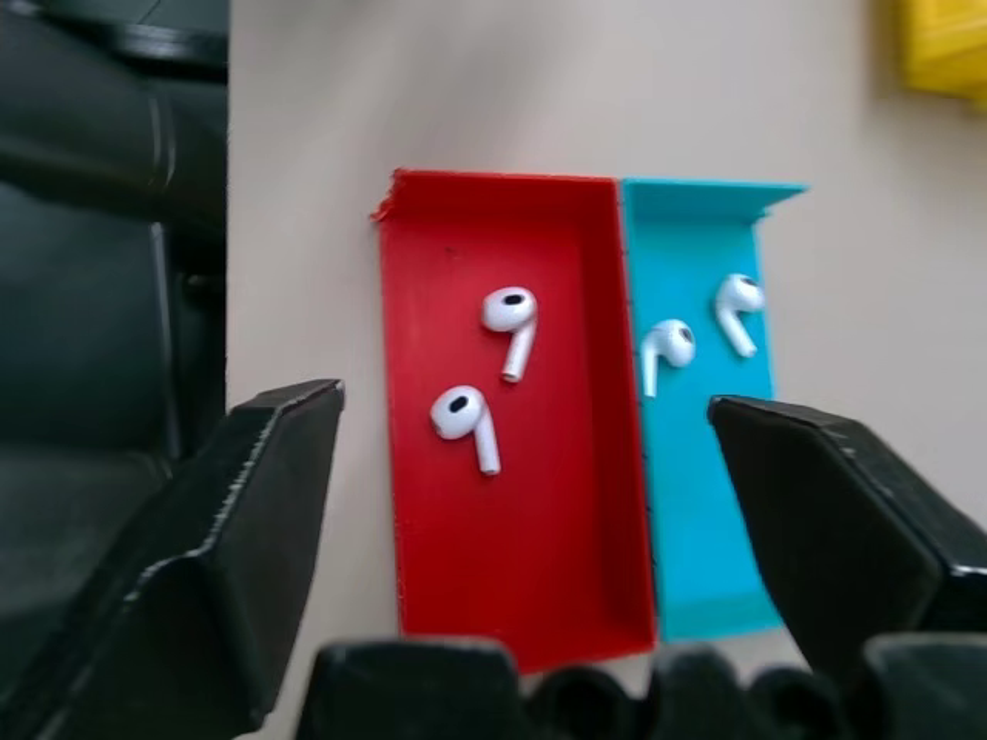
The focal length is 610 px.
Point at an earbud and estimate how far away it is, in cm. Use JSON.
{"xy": [460, 412], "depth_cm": 19.5}
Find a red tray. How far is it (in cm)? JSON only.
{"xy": [529, 555], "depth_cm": 20.6}
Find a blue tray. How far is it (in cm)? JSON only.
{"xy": [690, 230], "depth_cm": 23.9}
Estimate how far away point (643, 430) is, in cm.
19.7
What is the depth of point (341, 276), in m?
0.206
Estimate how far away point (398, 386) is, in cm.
20.4
